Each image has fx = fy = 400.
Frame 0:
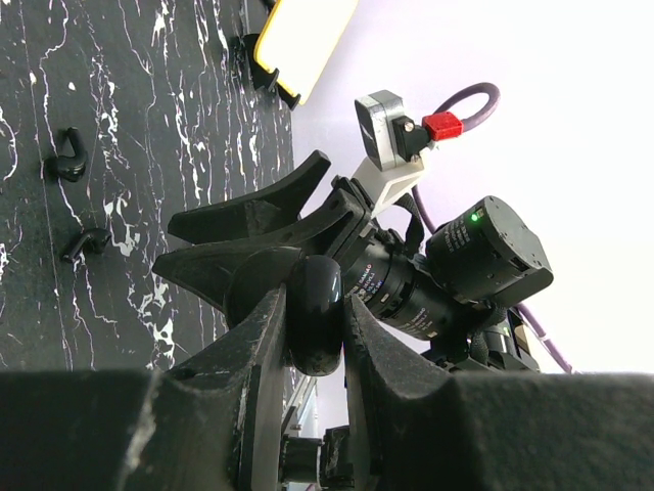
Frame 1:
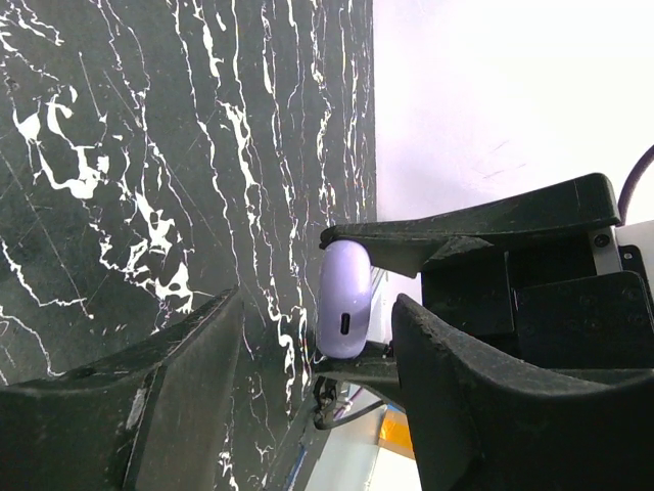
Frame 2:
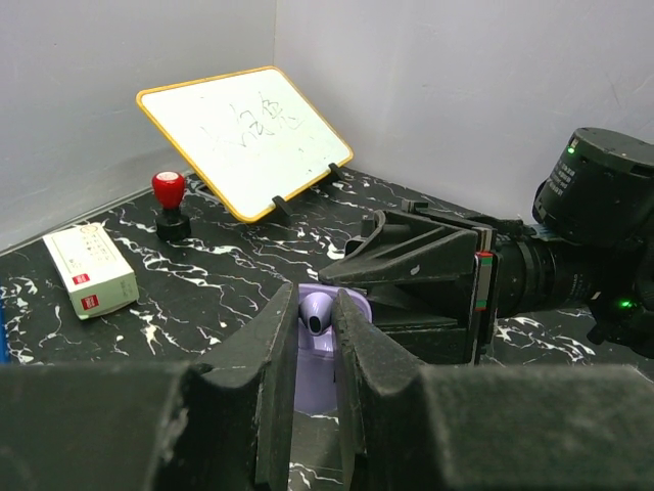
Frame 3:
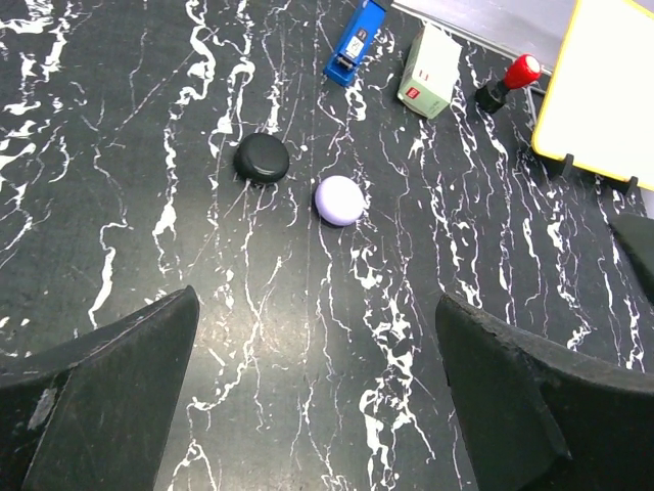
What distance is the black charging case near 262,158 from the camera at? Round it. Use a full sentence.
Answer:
As far as I can tell, the black charging case near 262,158 is 36 cm from the camera.
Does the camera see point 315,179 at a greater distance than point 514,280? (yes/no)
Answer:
no
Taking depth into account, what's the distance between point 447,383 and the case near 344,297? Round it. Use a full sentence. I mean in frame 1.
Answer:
The distance of point 447,383 from the case near 344,297 is about 7 cm.
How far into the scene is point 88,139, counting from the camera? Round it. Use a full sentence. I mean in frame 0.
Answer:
The estimated depth of point 88,139 from the camera is 24 cm.
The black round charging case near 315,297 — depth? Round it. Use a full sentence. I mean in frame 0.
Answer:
Along the camera's viewing axis, the black round charging case near 315,297 is 13 cm out.
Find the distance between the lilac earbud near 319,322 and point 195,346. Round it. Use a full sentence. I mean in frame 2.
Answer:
The direct distance between the lilac earbud near 319,322 and point 195,346 works out to 25 cm.
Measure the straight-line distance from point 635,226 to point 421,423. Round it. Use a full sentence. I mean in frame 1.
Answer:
The Euclidean distance from point 635,226 to point 421,423 measures 15 cm.
